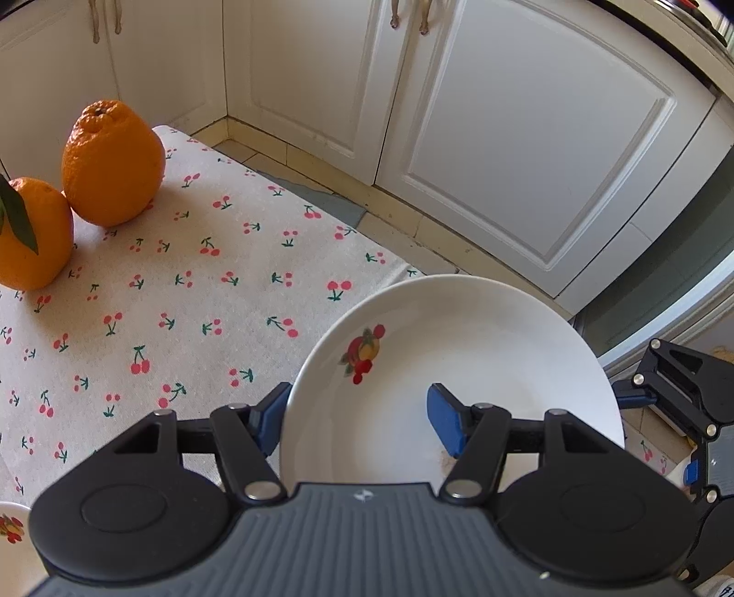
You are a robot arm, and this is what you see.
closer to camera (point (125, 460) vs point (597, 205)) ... Point (125, 460).
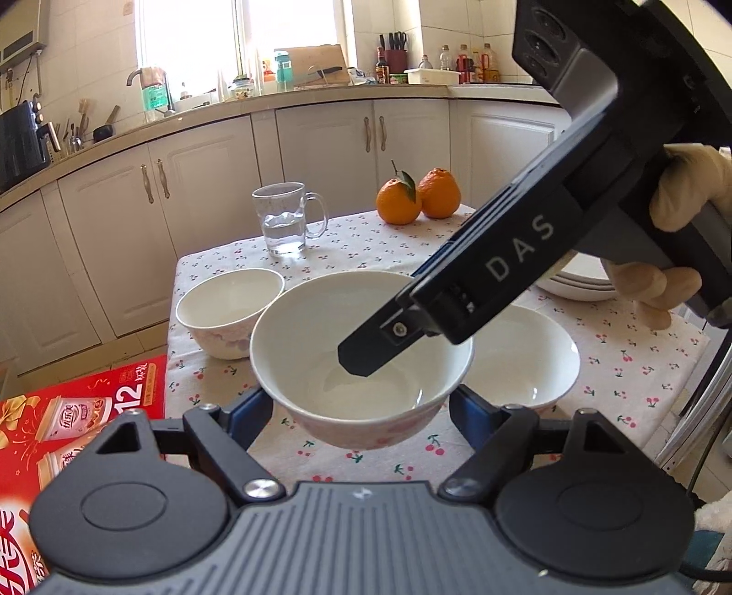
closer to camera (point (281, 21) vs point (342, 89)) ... Point (342, 89).
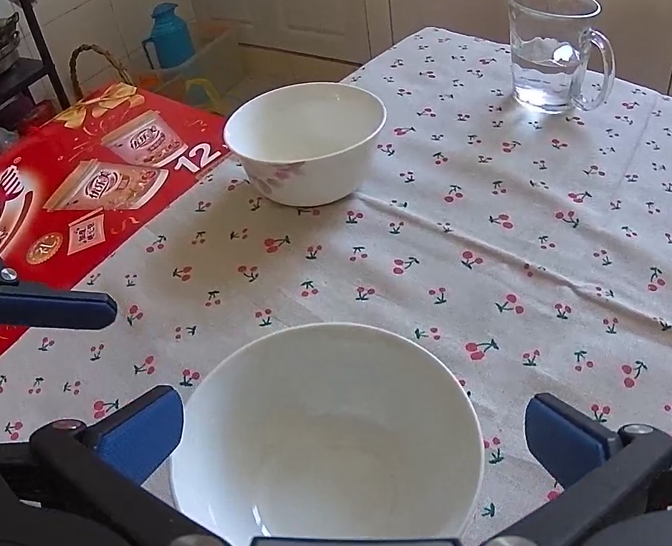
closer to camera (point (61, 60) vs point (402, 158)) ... Point (402, 158).
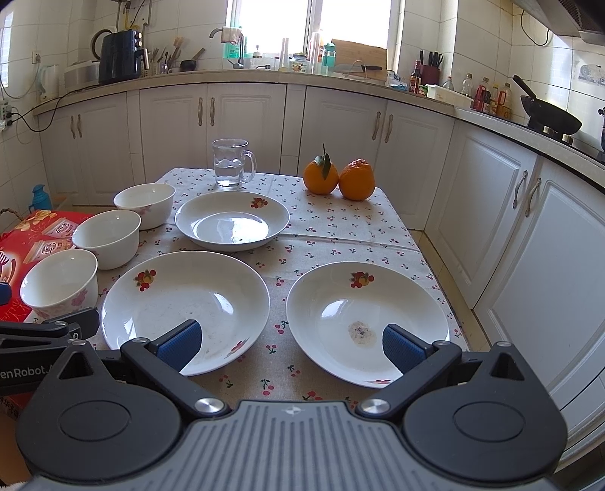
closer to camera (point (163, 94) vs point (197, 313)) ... Point (197, 313).
